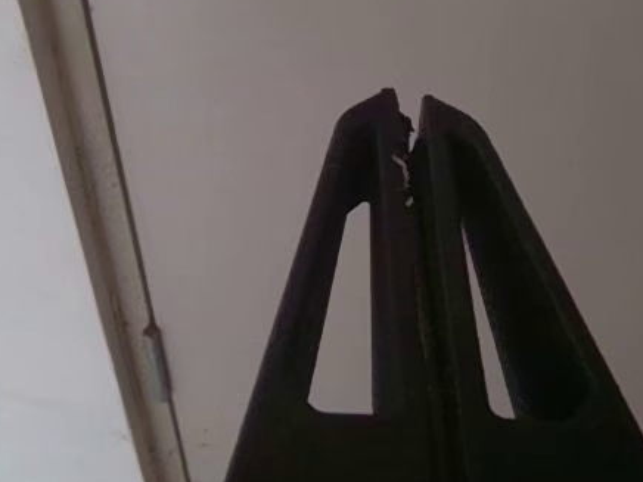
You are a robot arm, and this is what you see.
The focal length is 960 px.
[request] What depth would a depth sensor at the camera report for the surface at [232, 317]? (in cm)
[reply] 85.5
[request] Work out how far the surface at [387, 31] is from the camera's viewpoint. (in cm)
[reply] 63.2
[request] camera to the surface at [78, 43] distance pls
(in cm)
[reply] 66.0
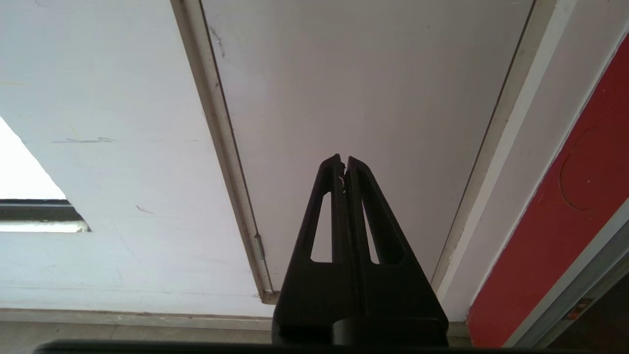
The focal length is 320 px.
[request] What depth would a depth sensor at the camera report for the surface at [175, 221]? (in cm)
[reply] 80.1
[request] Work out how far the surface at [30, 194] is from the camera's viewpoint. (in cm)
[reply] 87.6
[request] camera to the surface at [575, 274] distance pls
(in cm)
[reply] 54.9
